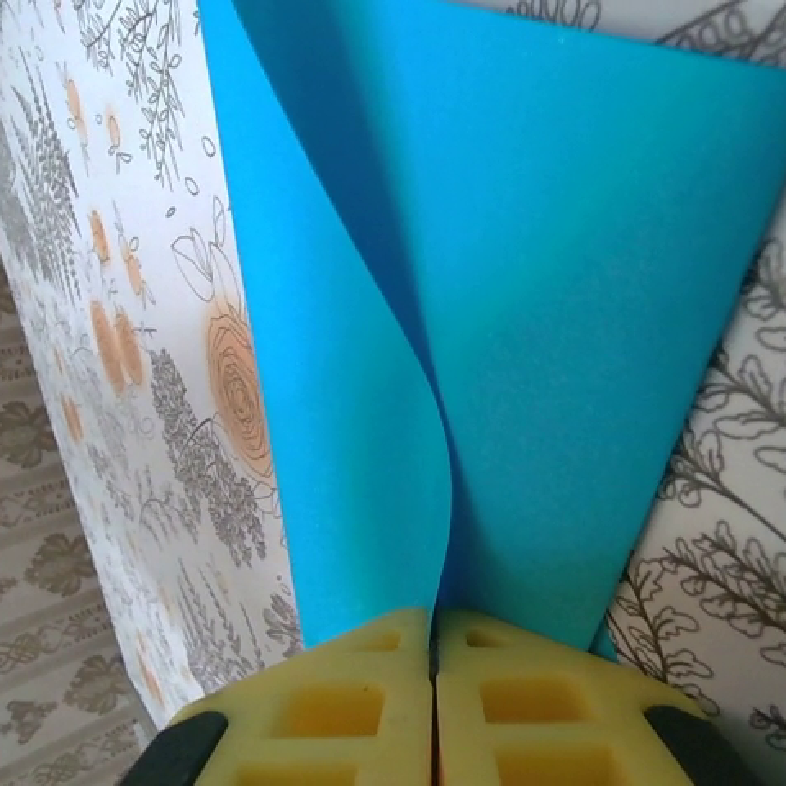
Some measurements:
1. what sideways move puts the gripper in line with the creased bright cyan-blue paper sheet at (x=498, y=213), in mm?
7 mm right
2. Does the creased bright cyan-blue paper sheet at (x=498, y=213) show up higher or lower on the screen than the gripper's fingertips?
higher
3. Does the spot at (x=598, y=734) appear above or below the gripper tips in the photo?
below
